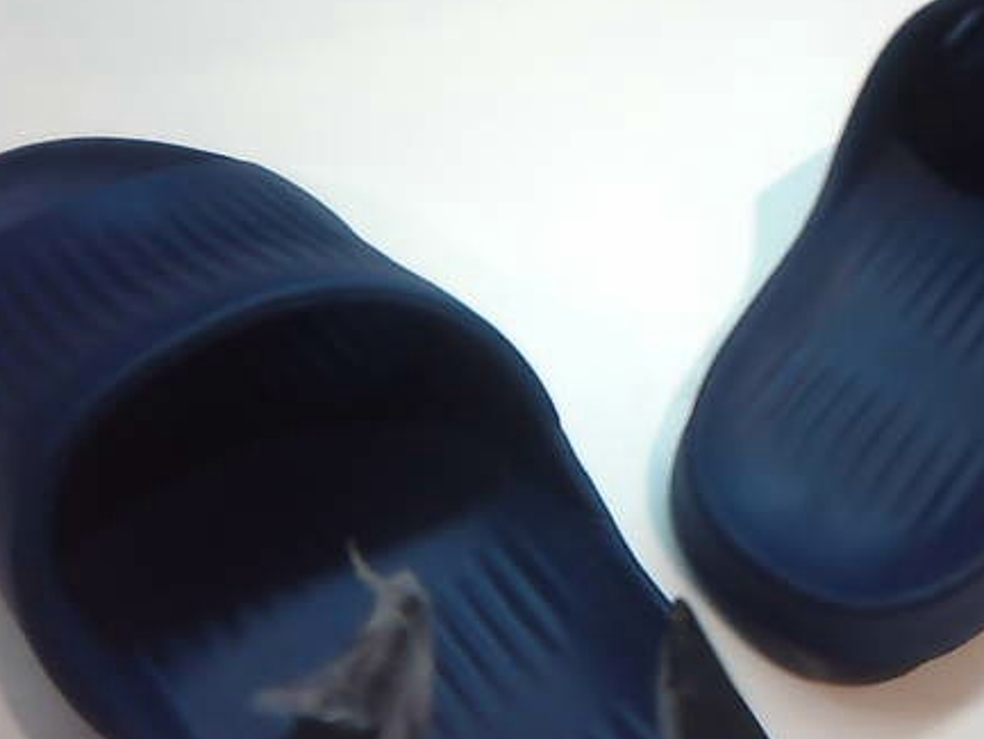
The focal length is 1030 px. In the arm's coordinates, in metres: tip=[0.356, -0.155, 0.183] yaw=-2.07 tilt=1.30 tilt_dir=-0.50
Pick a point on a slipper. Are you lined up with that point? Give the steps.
Slipper: pixel (976, 367)
Going straight down, the gripper lands: below the picture
Error right in the picture ~ 0.095 m
Error up in the picture ~ 0.122 m
Picture right, in the arm's axes = (cos(yaw), sin(yaw)) = (cos(-2.07), sin(-2.07)) = (-0.479, -0.878)
Picture up, in the arm's axes = (-sin(yaw), cos(yaw)) = (0.878, -0.479)
Move = error right * picture right + error up * picture up = 0.095 * (-0.479, -0.878) + 0.122 * (0.878, -0.479) = (0.062, -0.142) m
Target = tip + move = (0.356, -0.155) + (0.062, -0.142) = (0.418, -0.297) m
Length of the move = sqrt(0.062**2 + (-0.142)**2) = 0.155 m
Lined up (within 0.02 m)? 0.155 >= 0.02, so no
